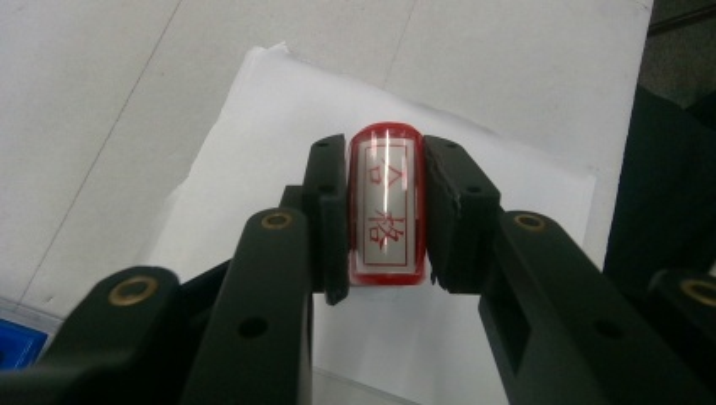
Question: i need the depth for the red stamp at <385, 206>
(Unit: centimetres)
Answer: Roughly 10.3 cm.

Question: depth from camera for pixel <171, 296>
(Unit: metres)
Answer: Close to 0.060 m.

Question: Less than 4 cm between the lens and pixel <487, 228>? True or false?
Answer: False.

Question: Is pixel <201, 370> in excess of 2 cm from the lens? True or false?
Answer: True.

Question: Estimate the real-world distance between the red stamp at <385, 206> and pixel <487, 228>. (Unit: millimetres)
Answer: Estimated: 29 mm.

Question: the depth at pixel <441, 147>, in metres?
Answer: Looks like 0.106 m.

